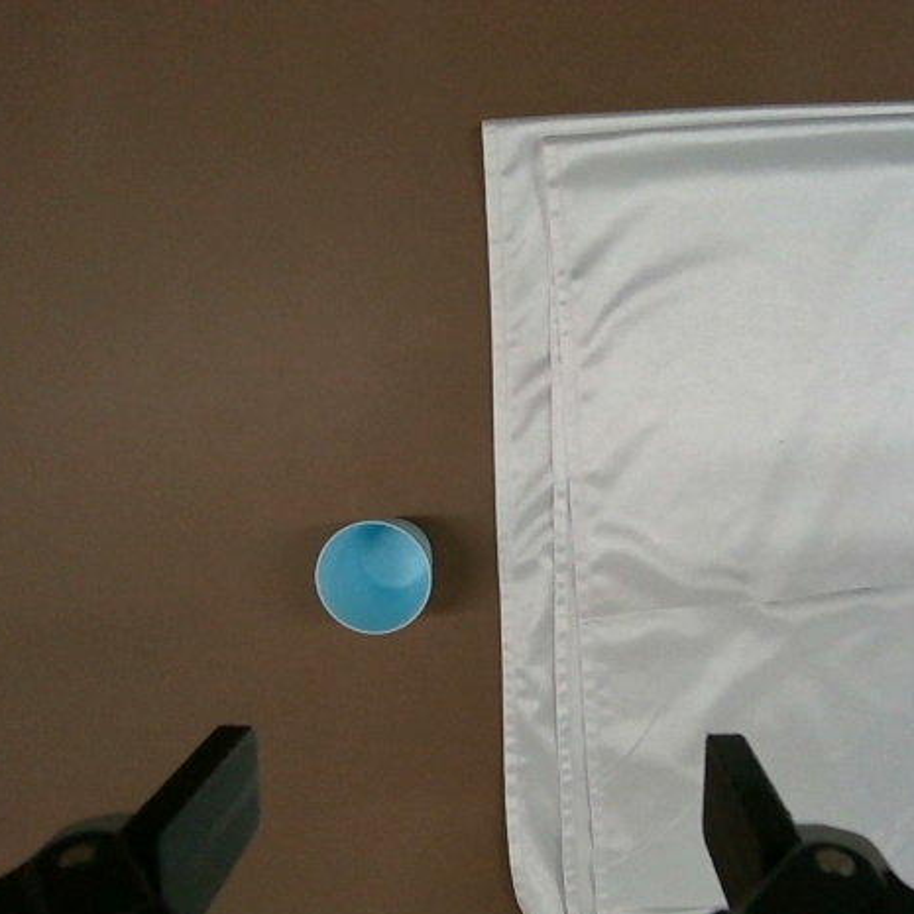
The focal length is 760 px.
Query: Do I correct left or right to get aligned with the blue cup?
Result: left
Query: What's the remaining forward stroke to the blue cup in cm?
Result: approx. 42.0 cm
